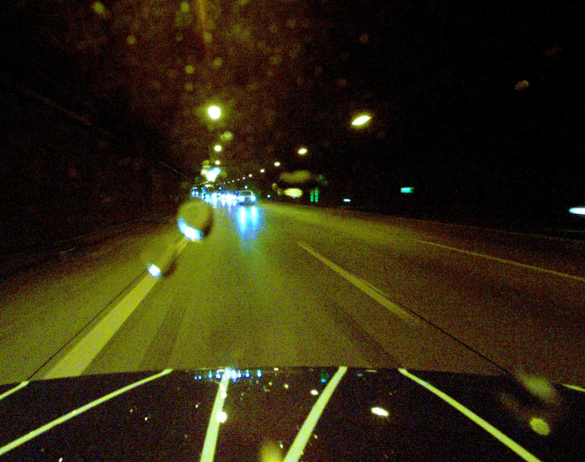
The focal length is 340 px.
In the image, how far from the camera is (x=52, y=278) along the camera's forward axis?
21.4ft

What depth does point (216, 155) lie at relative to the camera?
2948 cm

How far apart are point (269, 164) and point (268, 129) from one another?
70.3 feet

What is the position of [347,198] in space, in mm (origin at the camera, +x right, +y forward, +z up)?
(4733, 31369, 2919)

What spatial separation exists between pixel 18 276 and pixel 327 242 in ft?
28.4

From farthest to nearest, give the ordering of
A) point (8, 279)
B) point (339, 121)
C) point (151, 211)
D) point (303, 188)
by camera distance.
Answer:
point (303, 188) > point (151, 211) > point (339, 121) > point (8, 279)

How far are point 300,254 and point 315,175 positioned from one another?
3226 centimetres

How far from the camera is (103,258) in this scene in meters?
8.81

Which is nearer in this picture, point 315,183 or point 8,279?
point 8,279

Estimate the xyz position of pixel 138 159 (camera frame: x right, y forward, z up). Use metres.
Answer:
(-8.98, 18.47, 4.17)

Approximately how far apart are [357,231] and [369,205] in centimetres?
1305

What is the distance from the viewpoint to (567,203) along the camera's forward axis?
12.6 meters

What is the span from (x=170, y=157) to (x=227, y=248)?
61.4 feet

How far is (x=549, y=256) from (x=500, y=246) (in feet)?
5.17

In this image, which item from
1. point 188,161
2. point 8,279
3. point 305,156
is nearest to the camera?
point 8,279

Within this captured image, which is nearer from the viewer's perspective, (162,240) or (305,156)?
(162,240)

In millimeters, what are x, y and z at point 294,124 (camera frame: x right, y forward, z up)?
(119, 16461, 5198)

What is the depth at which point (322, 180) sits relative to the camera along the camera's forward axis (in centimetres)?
3819

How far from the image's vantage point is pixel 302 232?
1428 centimetres

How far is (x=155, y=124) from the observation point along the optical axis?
50.9ft

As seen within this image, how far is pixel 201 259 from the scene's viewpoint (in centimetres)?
862

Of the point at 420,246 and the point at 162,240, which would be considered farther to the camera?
the point at 162,240

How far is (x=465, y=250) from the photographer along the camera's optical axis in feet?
33.0
